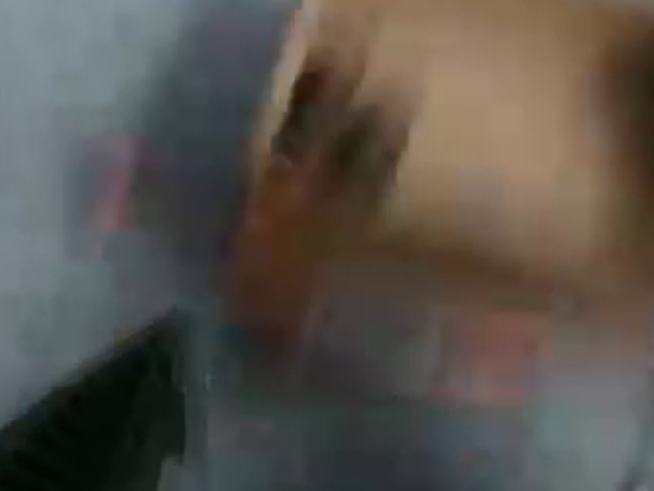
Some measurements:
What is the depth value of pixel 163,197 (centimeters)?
22.8 cm or so.
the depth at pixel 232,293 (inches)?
It's 8.5 in away.
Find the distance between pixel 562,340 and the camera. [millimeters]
It's roughly 235 mm from the lens.
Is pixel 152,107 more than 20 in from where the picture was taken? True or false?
false
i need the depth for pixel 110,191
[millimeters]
It's roughly 225 mm from the lens.
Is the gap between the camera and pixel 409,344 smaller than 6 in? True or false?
false
